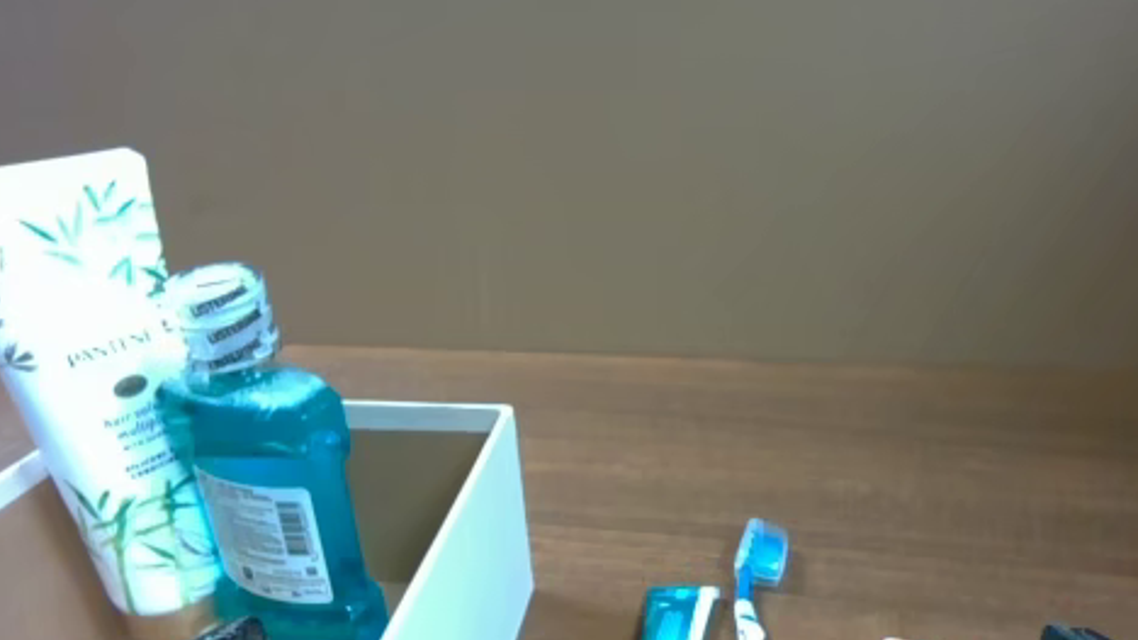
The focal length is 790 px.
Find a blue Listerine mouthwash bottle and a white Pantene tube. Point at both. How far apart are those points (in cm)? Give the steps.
Blue Listerine mouthwash bottle: at (251, 410), depth ≈ 28.2 cm
White Pantene tube: at (40, 234), depth ≈ 27.8 cm
Difference across the image ≈ 9.7 cm
Depth difference = 28.2 - 27.8 = 0.4 cm
Distance = √(difference across the image² + depth difference²) = √(9.7² + 0.4²) = 9.7 cm
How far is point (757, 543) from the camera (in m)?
0.40
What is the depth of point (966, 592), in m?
0.38
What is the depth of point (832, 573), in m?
0.40
